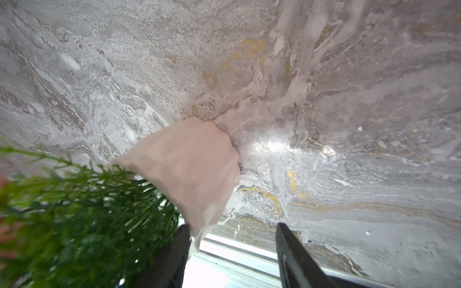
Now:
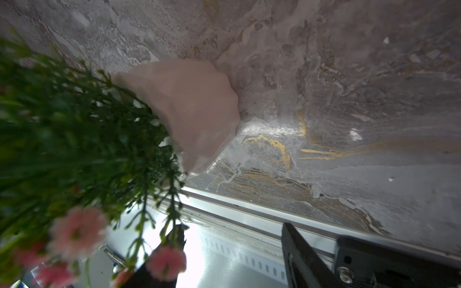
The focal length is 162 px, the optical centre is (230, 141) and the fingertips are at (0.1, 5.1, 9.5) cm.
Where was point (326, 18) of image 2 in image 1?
[312, 104]
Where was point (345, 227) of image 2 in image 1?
[331, 269]
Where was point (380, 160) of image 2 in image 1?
[358, 216]
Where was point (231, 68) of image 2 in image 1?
[227, 129]
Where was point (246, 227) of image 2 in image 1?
[238, 265]
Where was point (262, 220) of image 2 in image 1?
[254, 260]
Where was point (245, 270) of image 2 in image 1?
out of view
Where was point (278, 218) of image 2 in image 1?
[270, 258]
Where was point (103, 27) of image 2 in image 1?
[95, 73]
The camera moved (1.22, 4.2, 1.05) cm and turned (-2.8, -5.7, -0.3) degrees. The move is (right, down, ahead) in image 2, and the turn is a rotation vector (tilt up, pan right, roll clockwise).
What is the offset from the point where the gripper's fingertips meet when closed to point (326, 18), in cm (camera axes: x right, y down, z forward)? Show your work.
Match in image 1: (312, 104)
Lens distortion: small
Without the rotation = (312, 104) rotated by (2.8, 5.7, 0.3) degrees = (335, 94)
Parallax in y = 94 - 18 = 76 px
Pixels from centre = 94 - 141 = -47 px
Depth = (focal length * move down - pixels from centre * move ahead) / parallax = (162 * 4.2 - (-47) * 1.05) / 76 = (680.4 - (-49.35)) / 76 = 729.75 / 76 = 9.6 cm
Right of the camera ~ 5.7 cm
Down from the camera ~ -6.8 cm
Offset = (right, down, depth) - fingertips = (5.7, -6.8, 9.6) - (0.1, 5.1, 9.5) = (5.6, -11.9, 0.1) cm
Would the fingertips close on that exact spot? no
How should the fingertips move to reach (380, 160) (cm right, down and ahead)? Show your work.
Match in image 1: (358, 216)
Lens distortion: small
Without the rotation = (358, 216) rotated by (2.8, 5.7, 0.3) degrees = (383, 214)
Parallax in y = 214 - 160 = 54 px
Pixels from centre = 214 - 141 = 73 px
Depth = (focal length * move down - pixels from centre * move ahead) / parallax = (162 * 4.2 - 73 * 1.05) / 54 = (680.4 - 76.65) / 54 = 603.75 / 54 = 11.2 cm
Right of the camera = (x - centre x) * depth / focal length = (380 - 230) * 11.2 / 162 = 10.4 cm
Down from the camera = (y - centre y) * depth / focal length = (160 - 141) * 11.2 / 162 = 1.3 cm
Offset = (right, down, depth) - fingertips = (10.4, 1.3, 11.2) - (0.1, 5.1, 9.5) = (10.3, -3.8, 1.7) cm
Would the fingertips close on that exact spot? no
